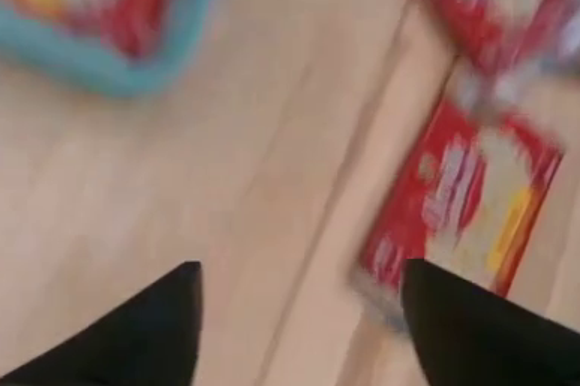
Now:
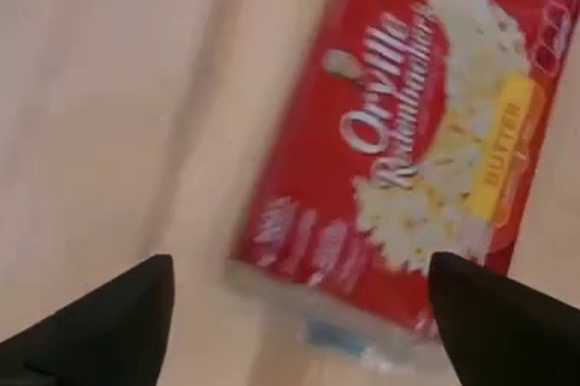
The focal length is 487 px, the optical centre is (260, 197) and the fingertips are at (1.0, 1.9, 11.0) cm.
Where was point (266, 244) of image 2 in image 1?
[376, 264]
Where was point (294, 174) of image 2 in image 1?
[393, 225]
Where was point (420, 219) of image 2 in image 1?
[459, 264]
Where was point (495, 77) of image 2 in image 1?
[509, 187]
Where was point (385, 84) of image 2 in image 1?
[449, 183]
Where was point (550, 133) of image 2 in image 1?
[537, 226]
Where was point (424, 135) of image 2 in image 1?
[467, 215]
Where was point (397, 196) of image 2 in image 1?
[448, 249]
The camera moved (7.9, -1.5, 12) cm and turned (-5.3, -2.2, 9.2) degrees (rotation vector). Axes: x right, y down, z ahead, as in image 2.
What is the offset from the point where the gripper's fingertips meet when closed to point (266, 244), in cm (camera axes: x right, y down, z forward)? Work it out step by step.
Same point in image 1: (376, 264)
Lens distortion: small
With the camera's turn undone = (376, 264) rotated by (5.3, 2.2, -9.2) degrees = (401, 198)
Disparity in x = 401 − 266 = 135 px
Pixels from centre = 401 − 260 = 141 px
Depth = (focal length × move right − pixels from centre × move ahead) ÷ disparity = (487 × 7.9 − 141 × 12) ÷ 135 = (3847.3 − 1692) ÷ 135 = 2155.3 ÷ 135 = 16.0 cm
Right of the camera = (x − centre x) × depth ÷ focal length = (266 − 260) × 16.0 ÷ 487 = 0.2 cm
Down from the camera = (y − centre y) × depth ÷ focal length = (244 − 197) × 16.0 ÷ 487 = 1.5 cm
Offset = (right, down, depth) − fingertips = (0.2, 1.5, 16.0) − (1.0, 1.9, 11.0) = (-0.8, -0.4, 5.0) cm
Would closing now pinch that exact spot? no
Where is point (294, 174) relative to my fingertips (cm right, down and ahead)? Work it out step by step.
Same point in image 1: (393, 225)
Lens distortion: small
With the camera's turn undone = (393, 225) rotated by (5.3, 2.2, -9.2) degrees = (413, 157)
Disparity in x = 413 − 294 = 119 px
Pixels from centre = 413 − 260 = 153 px
Depth = (focal length × move right − pixels from centre × move ahead) ÷ disparity = (487 × 7.9 − 153 × 12) ÷ 119 = (3847.3 − 1836) ÷ 119 = 2011.3 ÷ 119 = 16.9 cm
Right of the camera = (x − centre x) × depth ÷ focal length = (294 − 260) × 16.9 ÷ 487 = 1.2 cm
Down from the camera = (y − centre y) × depth ÷ focal length = (174 − 197) × 16.9 ÷ 487 = -0.8 cm
Offset = (right, down, depth) − fingertips = (1.2, -0.8, 16.9) − (1.0, 1.9, 11.0) = (0.2, -2.7, 5.9) cm
Would closing now pinch that exact spot? no
